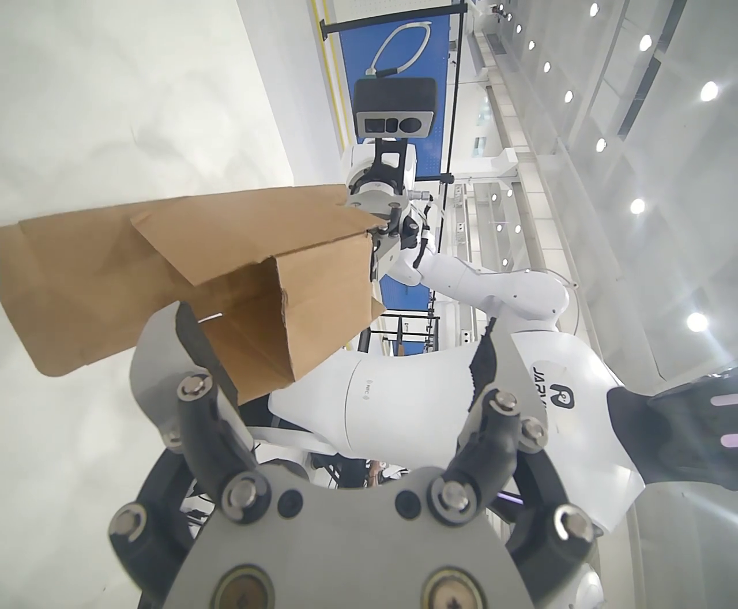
nearer to lens (point column 532, row 214 / point column 390, row 457) = Point column 390, row 457.
point column 588, row 252 camera depth = 4405 millimeters.
nearer of point column 183, row 428 and point column 415, row 414 = Point column 183, row 428.
